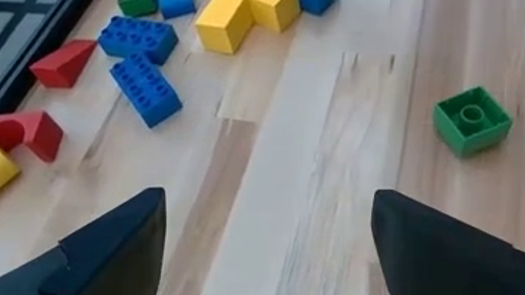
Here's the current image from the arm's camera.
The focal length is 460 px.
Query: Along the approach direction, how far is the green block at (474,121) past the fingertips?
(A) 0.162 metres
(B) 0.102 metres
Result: (A) 0.162 metres
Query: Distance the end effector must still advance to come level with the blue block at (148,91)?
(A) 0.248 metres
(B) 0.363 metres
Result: (A) 0.248 metres
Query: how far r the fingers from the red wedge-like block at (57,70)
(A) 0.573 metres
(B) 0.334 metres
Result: (B) 0.334 metres
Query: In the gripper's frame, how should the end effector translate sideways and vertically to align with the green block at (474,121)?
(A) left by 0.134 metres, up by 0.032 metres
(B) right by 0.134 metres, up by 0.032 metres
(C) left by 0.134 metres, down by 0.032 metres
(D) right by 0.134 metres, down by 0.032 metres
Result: (D) right by 0.134 metres, down by 0.032 metres
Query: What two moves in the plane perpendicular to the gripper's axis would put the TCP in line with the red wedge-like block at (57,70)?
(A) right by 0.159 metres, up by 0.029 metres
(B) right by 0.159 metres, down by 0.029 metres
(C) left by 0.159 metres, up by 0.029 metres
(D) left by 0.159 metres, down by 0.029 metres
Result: (D) left by 0.159 metres, down by 0.029 metres
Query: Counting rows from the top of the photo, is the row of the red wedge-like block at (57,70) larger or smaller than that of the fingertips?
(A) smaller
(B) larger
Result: (A) smaller
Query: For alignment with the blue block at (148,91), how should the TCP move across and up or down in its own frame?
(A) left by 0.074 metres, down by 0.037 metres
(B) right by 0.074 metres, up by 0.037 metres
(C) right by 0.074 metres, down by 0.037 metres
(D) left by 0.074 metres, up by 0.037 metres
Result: (A) left by 0.074 metres, down by 0.037 metres
